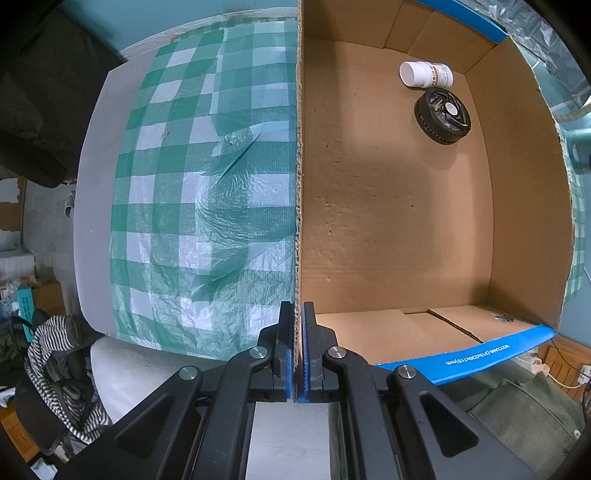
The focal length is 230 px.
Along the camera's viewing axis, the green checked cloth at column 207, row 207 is 0.189 m out.
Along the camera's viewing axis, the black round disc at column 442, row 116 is 0.150 m out.
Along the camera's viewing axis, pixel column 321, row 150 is 0.183 m out.
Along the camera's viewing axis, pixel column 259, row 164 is 0.186 m out.
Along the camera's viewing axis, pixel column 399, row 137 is 0.180 m out.
